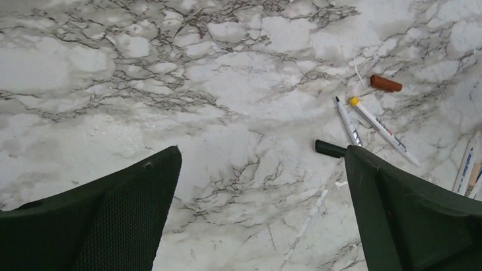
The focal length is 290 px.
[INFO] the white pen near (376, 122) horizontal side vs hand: Right
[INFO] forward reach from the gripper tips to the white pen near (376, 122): 13.1 centimeters
